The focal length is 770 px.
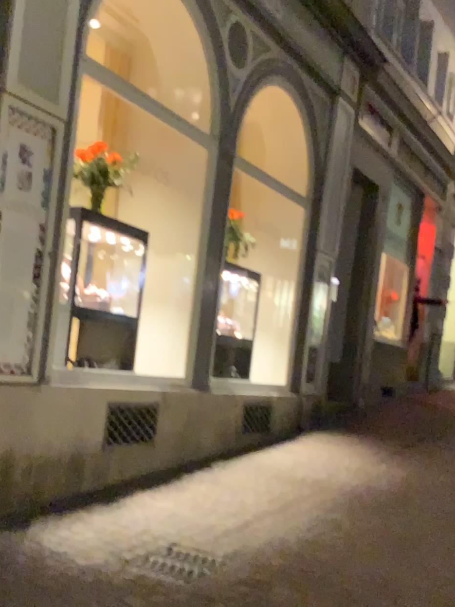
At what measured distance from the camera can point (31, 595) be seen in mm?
3015

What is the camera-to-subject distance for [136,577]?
343 cm

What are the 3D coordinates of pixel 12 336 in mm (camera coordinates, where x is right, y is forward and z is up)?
(-1273, 4517, -193)

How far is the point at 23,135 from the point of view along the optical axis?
451 cm

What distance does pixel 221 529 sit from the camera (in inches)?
173

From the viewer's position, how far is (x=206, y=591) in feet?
11.0

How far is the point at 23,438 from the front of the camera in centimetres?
457

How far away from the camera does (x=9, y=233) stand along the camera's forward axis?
14.7 feet

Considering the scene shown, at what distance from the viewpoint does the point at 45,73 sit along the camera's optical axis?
4.51m

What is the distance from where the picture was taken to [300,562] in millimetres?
3917
